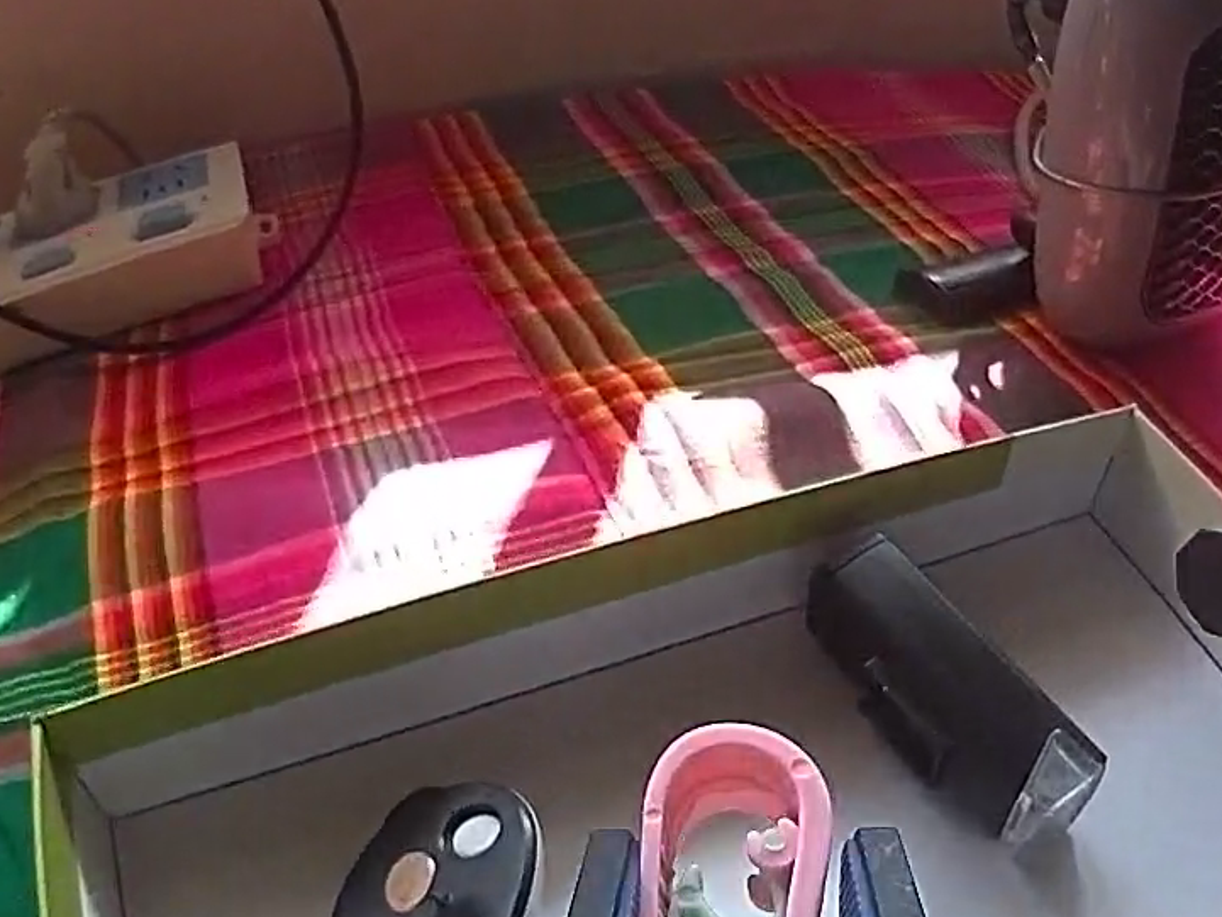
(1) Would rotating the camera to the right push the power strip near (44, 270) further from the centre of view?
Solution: yes
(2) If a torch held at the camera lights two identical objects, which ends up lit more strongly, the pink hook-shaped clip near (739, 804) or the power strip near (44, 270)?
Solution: the pink hook-shaped clip
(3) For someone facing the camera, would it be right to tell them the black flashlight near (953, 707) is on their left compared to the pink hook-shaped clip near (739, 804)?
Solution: yes
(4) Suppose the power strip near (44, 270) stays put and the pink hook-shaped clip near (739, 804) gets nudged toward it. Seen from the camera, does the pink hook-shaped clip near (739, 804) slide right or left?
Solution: left
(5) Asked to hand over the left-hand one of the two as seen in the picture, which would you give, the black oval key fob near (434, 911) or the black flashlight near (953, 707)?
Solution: the black oval key fob
